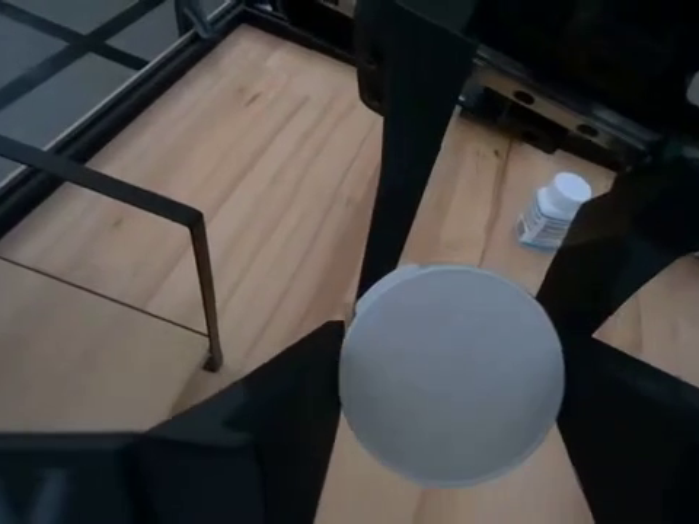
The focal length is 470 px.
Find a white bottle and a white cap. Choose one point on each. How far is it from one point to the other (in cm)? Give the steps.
White bottle: at (542, 227), depth ~ 49.1 cm
White cap: at (568, 189), depth ~ 46.2 cm
Offset in the image plane ~ 3.9 cm
Depth offset = 49.1 - 46.2 = 2.9 cm
Straight-line distance = sqrt(offset in the image plane**2 + depth offset**2) = sqrt(3.9**2 + 2.9**2) = 4.9 cm
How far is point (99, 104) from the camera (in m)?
0.467
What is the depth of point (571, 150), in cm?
64.0
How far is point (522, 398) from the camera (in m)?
0.093
